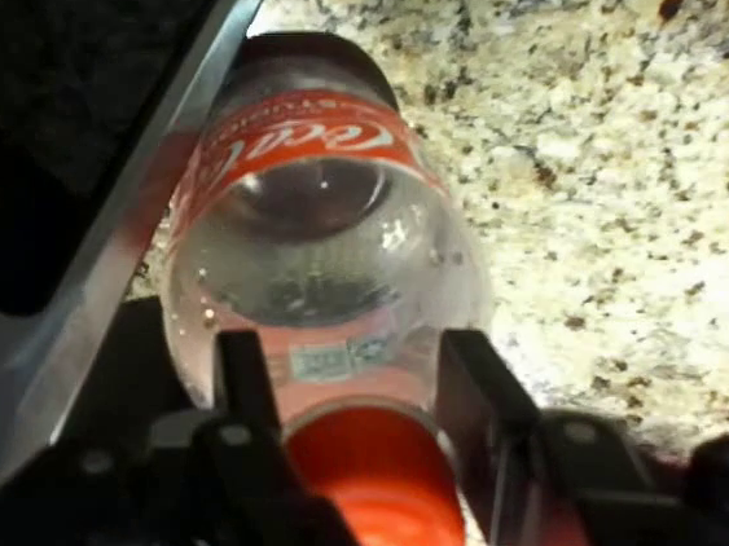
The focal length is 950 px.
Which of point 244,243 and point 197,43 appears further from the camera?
point 197,43

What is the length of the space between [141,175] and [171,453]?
3.97 inches

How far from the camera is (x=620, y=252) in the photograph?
44.8cm

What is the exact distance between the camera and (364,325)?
0.19 meters

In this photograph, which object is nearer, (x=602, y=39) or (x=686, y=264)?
(x=602, y=39)

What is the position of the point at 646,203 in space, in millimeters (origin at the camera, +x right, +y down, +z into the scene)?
(116, -29, 432)

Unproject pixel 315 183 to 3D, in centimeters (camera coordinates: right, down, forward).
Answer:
(-1.1, -1.9, 20.5)

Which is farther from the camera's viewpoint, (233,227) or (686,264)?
(686,264)

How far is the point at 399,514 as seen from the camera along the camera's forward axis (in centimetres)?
14.8

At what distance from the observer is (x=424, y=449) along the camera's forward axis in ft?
0.52

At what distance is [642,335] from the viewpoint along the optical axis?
18.74 inches

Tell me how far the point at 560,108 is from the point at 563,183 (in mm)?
36

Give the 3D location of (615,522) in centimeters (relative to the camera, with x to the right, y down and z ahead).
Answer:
(2.6, 2.6, 10.6)

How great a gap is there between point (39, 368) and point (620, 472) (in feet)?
0.32

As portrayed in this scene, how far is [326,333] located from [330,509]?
0.293 feet

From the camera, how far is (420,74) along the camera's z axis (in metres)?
0.40

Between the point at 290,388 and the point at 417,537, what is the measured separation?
0.04m

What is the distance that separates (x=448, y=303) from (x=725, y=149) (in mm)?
250

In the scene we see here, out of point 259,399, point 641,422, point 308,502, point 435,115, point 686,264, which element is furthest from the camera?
point 641,422

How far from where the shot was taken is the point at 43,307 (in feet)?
0.55

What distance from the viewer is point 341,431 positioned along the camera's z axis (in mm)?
156

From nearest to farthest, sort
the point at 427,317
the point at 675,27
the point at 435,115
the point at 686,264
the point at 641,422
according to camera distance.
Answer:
1. the point at 427,317
2. the point at 675,27
3. the point at 435,115
4. the point at 686,264
5. the point at 641,422

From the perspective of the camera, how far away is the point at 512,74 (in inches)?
15.75
